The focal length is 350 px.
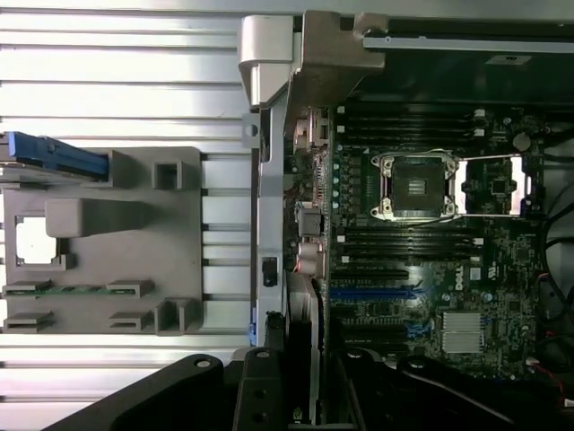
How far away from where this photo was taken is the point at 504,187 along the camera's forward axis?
0.385 m

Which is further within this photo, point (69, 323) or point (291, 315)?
point (69, 323)

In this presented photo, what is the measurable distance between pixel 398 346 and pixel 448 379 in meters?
0.321

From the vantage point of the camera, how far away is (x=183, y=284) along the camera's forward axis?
39.8 centimetres

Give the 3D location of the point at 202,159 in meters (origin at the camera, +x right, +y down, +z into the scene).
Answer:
(-0.095, -0.068, 0.400)

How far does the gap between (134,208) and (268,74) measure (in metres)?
0.216

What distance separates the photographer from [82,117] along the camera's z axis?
39.6cm

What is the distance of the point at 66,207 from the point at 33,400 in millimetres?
295

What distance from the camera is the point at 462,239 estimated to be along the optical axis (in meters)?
0.383

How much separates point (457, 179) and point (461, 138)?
45 mm

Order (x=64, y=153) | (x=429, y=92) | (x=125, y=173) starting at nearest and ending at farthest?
(x=64, y=153) < (x=429, y=92) < (x=125, y=173)

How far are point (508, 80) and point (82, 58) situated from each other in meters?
0.441

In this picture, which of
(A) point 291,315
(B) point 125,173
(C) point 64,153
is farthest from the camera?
(B) point 125,173

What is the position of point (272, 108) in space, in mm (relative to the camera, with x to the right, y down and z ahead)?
(-10, -78, 247)

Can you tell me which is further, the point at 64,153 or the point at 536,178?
the point at 536,178

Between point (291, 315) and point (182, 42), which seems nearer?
point (291, 315)

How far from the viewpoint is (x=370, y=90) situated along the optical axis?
35.5 cm

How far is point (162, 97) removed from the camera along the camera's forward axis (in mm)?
397

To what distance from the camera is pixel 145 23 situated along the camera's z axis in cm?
39.4

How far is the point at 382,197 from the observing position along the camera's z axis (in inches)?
15.03

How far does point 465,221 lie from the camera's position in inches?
15.19

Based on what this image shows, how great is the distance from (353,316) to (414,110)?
23.3 centimetres

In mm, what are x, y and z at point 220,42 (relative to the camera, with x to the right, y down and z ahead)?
(-74, -199, 395)
